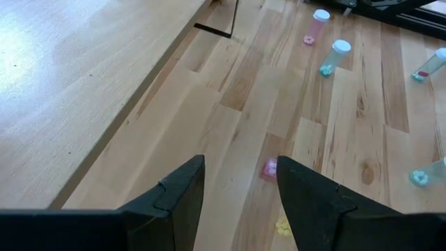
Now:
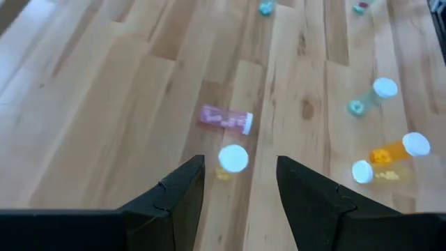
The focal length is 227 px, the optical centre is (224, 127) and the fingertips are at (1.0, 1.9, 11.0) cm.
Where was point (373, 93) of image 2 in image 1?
[438, 165]
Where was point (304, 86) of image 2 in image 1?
[364, 150]
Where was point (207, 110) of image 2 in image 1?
[270, 163]
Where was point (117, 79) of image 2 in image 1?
[190, 123]
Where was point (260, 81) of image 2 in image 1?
[320, 139]
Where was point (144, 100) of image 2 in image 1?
[213, 146]
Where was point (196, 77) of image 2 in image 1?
[261, 129]
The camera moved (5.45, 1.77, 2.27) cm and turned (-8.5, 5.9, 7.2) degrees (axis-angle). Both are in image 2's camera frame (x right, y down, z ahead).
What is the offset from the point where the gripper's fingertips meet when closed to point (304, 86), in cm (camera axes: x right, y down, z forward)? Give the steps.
Match in image 1: (364, 150)
Lens distortion: small
With the camera's turn undone = (364, 150) rotated by (8.5, -5.9, -7.2) degrees = (333, 101)
Parallax in x = 333 − 304 = 29 px
Pixels from centre = 333 − 224 = 109 px
Depth = (focal length × move right − pixels from centre × move ahead) ÷ parallax = (227 × 5.45 − 109 × 2.27) ÷ 29 = (1237.15 − 247.43) ÷ 29 = 989.72 ÷ 29 = 34.1 cm
Right of the camera = (x − centre x) × depth ÷ focal length = (304 − 224) × 34.1 ÷ 227 = 12.0 cm
Down from the camera = (y − centre y) × depth ÷ focal length = (86 − 127) × 34.1 ÷ 227 = -6.2 cm
Offset = (right, down, depth) − fingertips = (12.0, -6.2, 34.1) − (1.0, 1.9, 11.0) = (11.0, -8.1, 23.1) cm
If I closed now, would that point be between the fingertips? no
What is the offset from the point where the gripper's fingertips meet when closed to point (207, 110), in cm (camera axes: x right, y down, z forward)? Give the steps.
Match in image 1: (270, 163)
Lens distortion: small
With the camera's turn undone = (270, 163) rotated by (8.5, -5.9, -7.2) degrees = (248, 124)
Parallax in x = 248 − 207 = 41 px
Pixels from centre = 248 − 224 = 24 px
Depth = (focal length × move right − pixels from centre × move ahead) ÷ parallax = (227 × 5.45 − 24 × 2.27) ÷ 41 = (1237.15 − 54.48) ÷ 41 = 1182.67 ÷ 41 = 28.8 cm
Right of the camera = (x − centre x) × depth ÷ focal length = (207 − 224) × 28.8 ÷ 227 = -2.2 cm
Down from the camera = (y − centre y) × depth ÷ focal length = (110 − 127) × 28.8 ÷ 227 = -2.2 cm
Offset = (right, down, depth) − fingertips = (-2.2, -2.2, 28.8) − (1.0, 1.9, 11.0) = (-3.2, -4.1, 17.8) cm
If I closed now, would that point be between the fingertips? no
